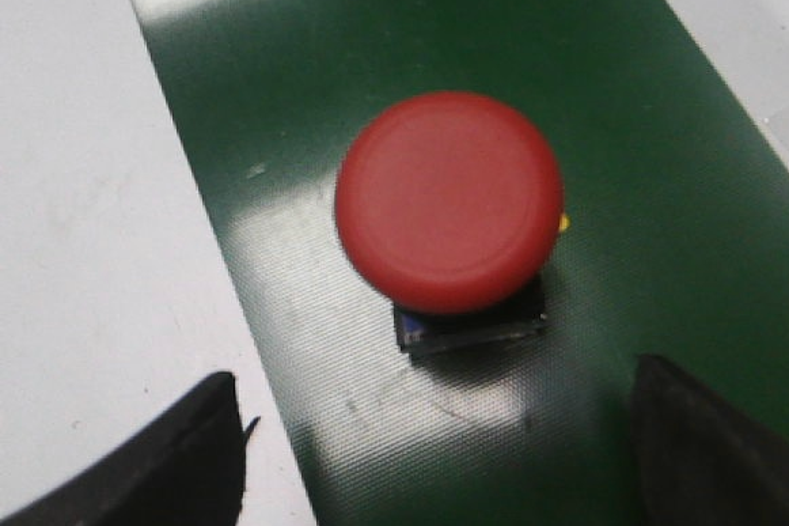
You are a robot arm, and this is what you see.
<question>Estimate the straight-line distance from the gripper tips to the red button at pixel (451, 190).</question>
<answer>1.8 in</answer>
